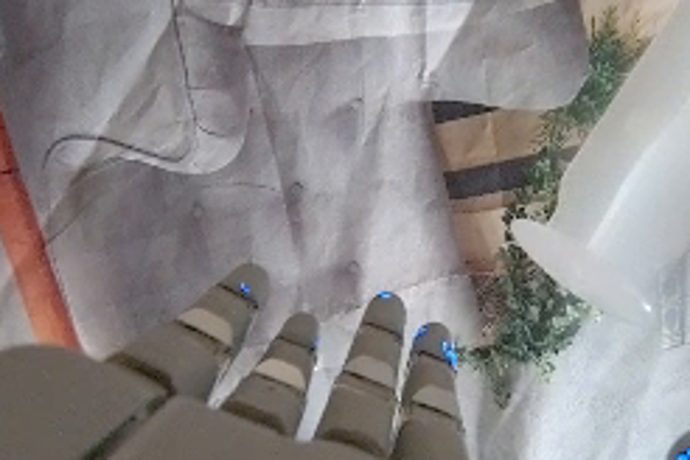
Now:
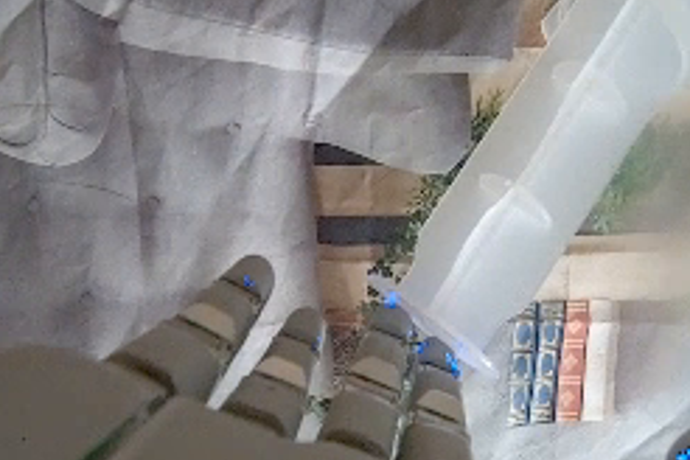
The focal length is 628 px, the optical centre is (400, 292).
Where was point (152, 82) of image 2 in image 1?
[280, 77]
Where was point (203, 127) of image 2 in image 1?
[330, 109]
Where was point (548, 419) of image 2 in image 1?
out of view
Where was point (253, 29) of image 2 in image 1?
[362, 3]
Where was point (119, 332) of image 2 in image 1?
[283, 312]
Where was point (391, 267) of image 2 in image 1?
[524, 209]
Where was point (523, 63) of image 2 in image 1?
out of view
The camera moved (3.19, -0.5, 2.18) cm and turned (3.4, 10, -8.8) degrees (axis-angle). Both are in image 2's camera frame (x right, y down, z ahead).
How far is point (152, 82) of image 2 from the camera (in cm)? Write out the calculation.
Match in image 1: (280, 77)
Lens distortion: small, but non-square pixels can throw off triangulation
Depth ~ 57.8 cm
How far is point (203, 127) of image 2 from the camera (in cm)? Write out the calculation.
Match in image 1: (330, 109)
Lens distortion: small, but non-square pixels can throw off triangulation
Depth ~ 59.7 cm
